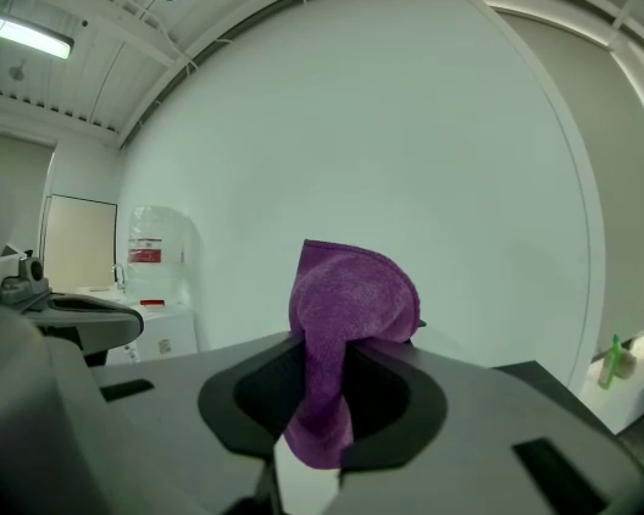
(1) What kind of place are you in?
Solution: I'm in an indoor room with plain white walls and a high white ceiling with exposed beams.
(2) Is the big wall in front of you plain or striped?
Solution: Plain
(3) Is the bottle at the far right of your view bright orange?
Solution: No, the bottle at the far right is green.
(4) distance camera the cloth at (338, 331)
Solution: ~0.087 m
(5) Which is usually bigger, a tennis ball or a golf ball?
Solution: A tennis ball is usually bigger than a golf ball.
